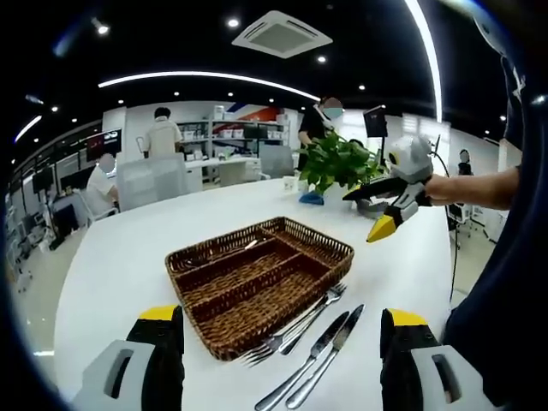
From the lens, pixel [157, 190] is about 81.8 cm away.
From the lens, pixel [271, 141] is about 528.6 cm away.
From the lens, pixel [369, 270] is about 39.0 cm away.
